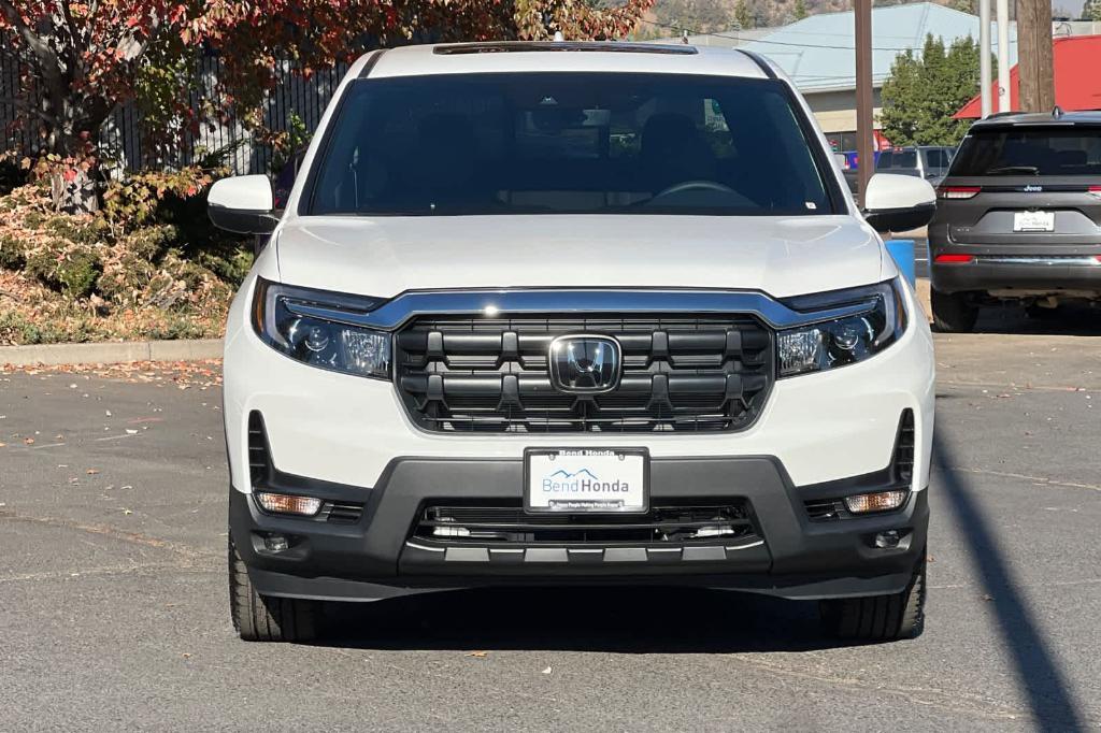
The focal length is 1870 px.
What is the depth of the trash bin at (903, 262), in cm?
1389.8
